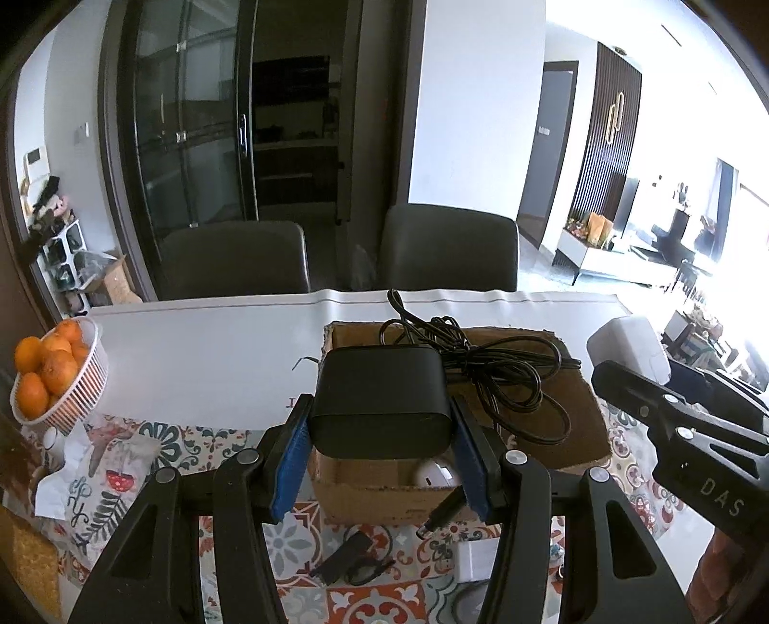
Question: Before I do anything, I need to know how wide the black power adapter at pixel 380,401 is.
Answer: 49 millimeters

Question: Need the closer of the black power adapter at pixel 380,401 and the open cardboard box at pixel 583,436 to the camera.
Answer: the black power adapter

